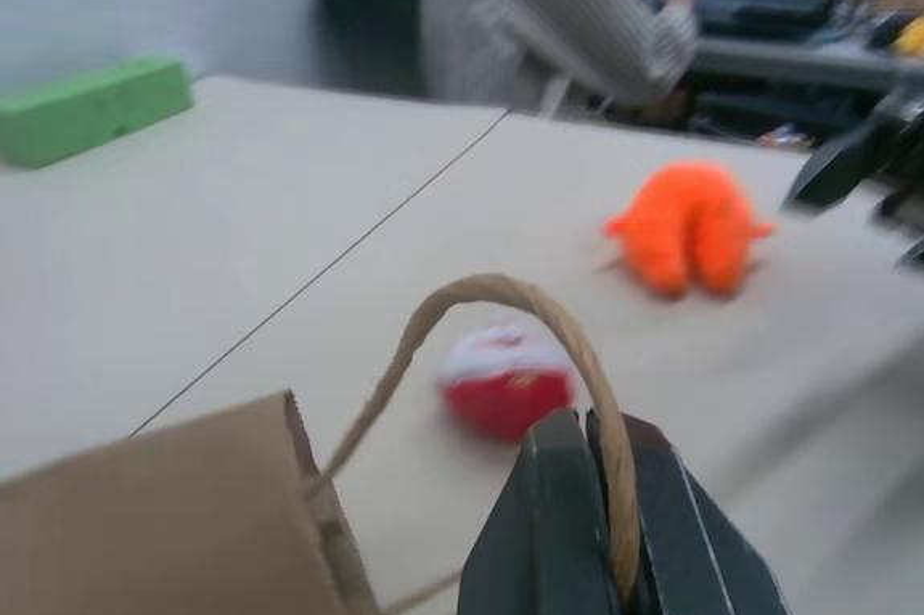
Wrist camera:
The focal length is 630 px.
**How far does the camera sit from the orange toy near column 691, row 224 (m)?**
Roughly 0.404 metres.

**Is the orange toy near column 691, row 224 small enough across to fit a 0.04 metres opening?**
Nope.

